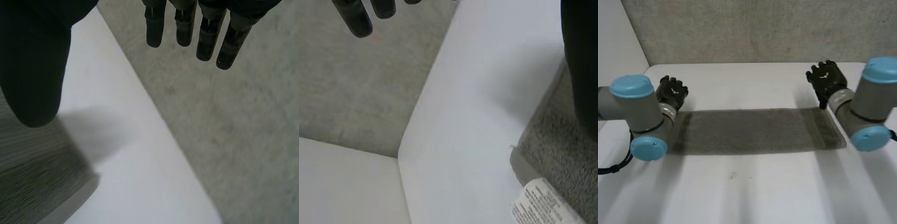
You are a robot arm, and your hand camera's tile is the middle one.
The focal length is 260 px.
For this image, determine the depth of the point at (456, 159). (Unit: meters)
about 0.371 m
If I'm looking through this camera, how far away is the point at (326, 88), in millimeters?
about 566 mm
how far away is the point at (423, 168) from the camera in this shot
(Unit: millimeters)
about 471 mm
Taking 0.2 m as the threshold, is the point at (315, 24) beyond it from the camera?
yes
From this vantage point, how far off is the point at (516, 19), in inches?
about 13.1 in
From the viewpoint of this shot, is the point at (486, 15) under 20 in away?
yes
